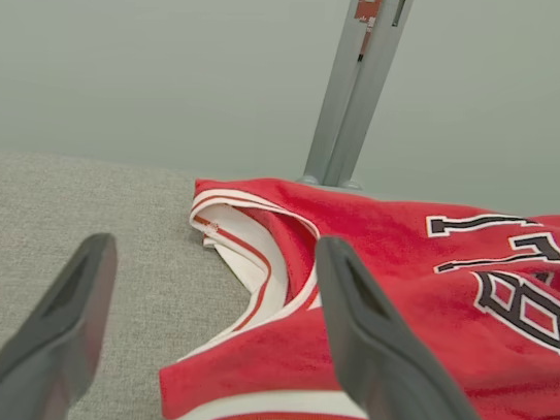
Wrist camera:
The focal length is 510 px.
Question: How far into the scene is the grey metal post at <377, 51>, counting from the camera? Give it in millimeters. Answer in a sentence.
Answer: The grey metal post at <377, 51> appears at a camera distance of 702 mm.

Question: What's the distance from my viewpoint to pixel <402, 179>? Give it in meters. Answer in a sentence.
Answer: The range from the camera to pixel <402, 179> is 0.807 m.

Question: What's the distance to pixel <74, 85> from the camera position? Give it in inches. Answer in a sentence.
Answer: Pixel <74, 85> has a depth from the camera of 25.8 in.

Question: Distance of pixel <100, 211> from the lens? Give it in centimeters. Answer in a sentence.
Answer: The distance from the camera to pixel <100, 211> is 33.1 cm.

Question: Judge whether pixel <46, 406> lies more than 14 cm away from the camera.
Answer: no

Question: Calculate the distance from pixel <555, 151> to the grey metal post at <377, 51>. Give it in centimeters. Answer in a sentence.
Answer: The 3D distance between pixel <555, 151> and the grey metal post at <377, 51> comes to 32.8 cm.

